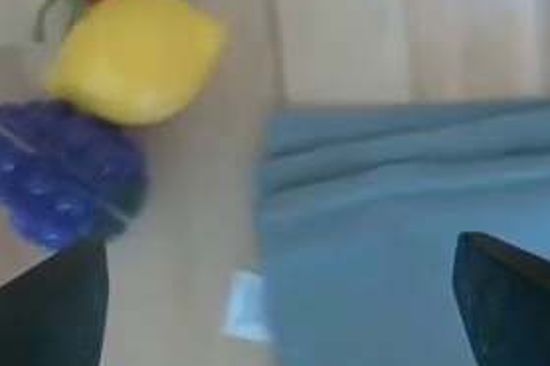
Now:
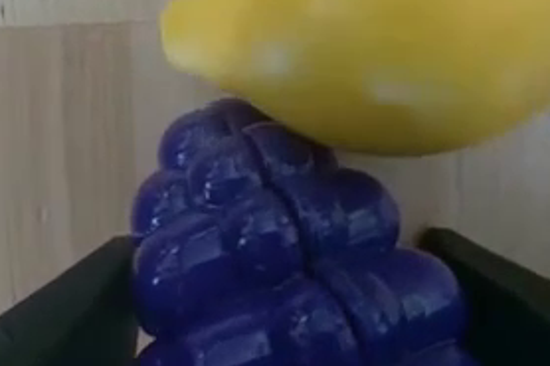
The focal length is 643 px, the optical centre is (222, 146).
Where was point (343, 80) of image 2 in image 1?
[96, 90]
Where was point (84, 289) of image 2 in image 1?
on the gripper
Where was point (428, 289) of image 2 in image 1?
on the gripper
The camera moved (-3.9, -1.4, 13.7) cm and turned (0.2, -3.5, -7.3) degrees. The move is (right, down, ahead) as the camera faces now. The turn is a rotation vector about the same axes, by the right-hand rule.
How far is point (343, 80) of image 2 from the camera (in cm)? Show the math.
Match in image 1: (96, 90)
Lens distortion: small
With the camera's turn undone = (96, 90) rotated by (-0.2, 3.5, 7.3) degrees = (144, 80)
Parallax in x = 144 - 343 = -199 px
Pixels from centre = 144 - 222 = -78 px
Depth = (focal length * move right - pixels from centre * move ahead) / parallax = (643 * (-3.9) - (-78) * 13.7) / (-199) = (-2507.7 - (-1068.6)) / (-199) = -1439.1 / (-199) = 7.2 cm
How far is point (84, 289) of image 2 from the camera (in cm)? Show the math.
Match in image 1: it moves with the camera, so can't triangulate
Depth by eye: about 8.3 cm
